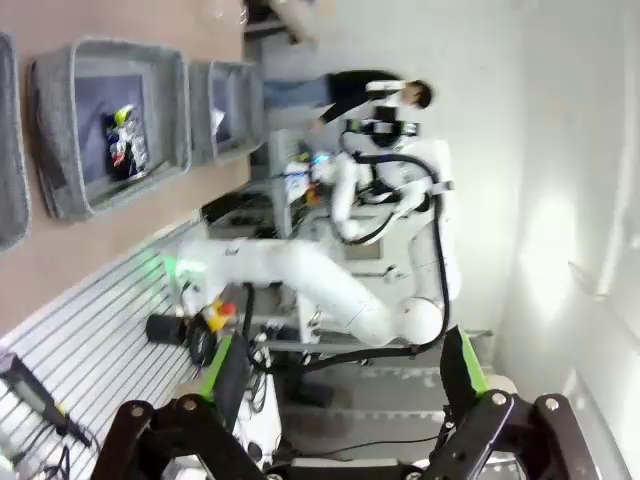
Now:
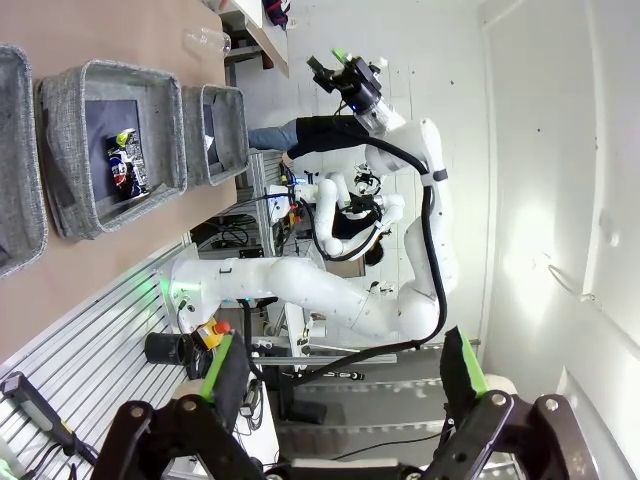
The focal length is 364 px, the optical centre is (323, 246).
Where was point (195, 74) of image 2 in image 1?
[208, 49]
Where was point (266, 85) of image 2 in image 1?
[292, 60]
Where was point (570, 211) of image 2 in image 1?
[591, 208]
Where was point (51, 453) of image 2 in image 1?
[44, 434]
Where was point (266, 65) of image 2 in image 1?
[293, 40]
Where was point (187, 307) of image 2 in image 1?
[192, 287]
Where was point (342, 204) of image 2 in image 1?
[362, 185]
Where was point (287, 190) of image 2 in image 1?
[307, 168]
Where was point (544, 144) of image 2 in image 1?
[569, 138]
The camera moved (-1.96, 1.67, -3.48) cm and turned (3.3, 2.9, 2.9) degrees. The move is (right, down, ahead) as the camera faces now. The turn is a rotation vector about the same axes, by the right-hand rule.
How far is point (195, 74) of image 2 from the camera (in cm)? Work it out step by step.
In image 1: (208, 49)
Lens distortion: too large to triangulate
Depth: about 80.8 cm
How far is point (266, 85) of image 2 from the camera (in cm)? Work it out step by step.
In image 1: (292, 60)
Lens distortion: too large to triangulate
Depth: about 345.8 cm
